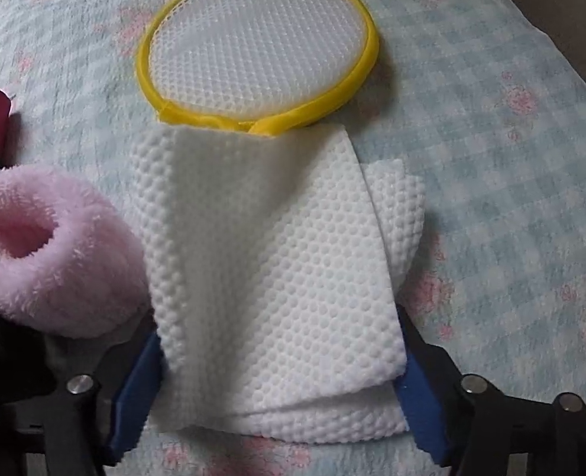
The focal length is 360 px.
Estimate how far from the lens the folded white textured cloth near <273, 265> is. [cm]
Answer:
11.7 cm.
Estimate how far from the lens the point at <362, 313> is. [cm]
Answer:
10.3 cm.
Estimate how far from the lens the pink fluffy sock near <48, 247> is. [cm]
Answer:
9.0 cm.
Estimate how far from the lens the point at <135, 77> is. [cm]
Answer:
16.3 cm.
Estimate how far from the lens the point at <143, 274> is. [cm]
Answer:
11.9 cm.
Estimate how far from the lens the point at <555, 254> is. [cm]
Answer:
12.3 cm.
